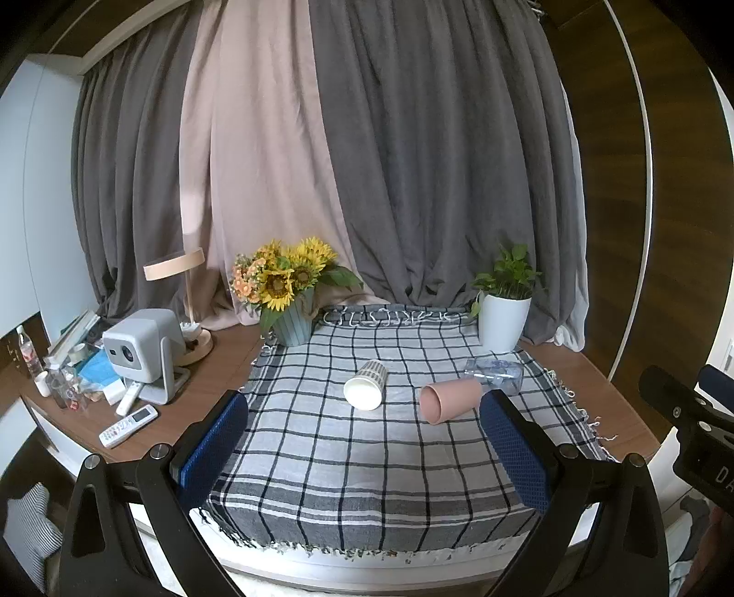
A robot computes the horizontal offset from the white paper cup located at 366,385 to the white planter in image pixels, with x increasing rightward. Is that offset negative or positive?
a) positive
b) negative

a

If the robot shifts sideways to the camera's left, does it go toward or away from the white planter?
a) away from
b) toward

a

